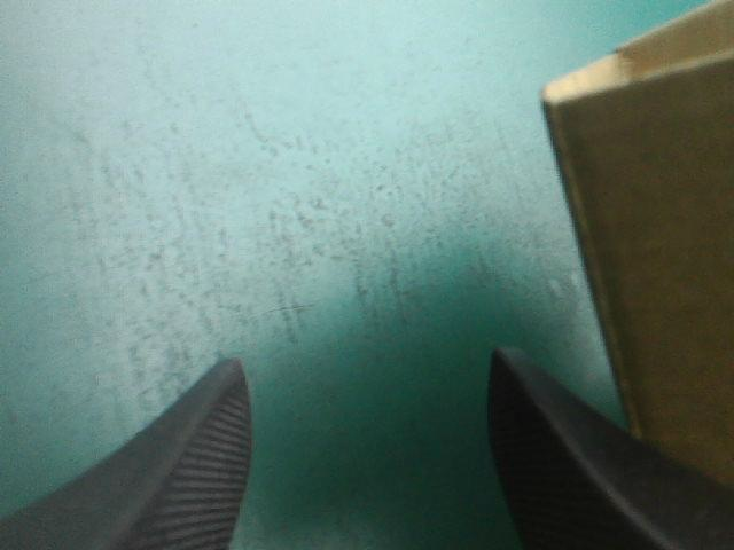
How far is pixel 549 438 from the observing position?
0.283ft

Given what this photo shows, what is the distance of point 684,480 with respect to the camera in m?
0.070

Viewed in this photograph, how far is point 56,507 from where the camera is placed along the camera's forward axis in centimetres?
6.8

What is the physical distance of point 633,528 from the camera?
61mm

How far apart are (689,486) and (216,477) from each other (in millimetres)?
69

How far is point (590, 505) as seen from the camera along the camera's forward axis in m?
0.072

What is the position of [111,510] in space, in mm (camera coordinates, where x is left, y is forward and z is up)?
(29, 67, -31)

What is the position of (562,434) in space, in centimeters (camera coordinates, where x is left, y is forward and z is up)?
(-2.9, 8.4, -2.8)

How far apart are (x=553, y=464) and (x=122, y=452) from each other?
0.063 meters

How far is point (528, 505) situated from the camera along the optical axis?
0.098 metres

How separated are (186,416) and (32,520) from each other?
2.8 cm

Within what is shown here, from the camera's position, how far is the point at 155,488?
72mm

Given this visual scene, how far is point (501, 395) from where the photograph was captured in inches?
4.26

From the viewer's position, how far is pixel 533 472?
94 mm

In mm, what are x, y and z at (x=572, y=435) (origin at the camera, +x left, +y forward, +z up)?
(-30, 83, -27)
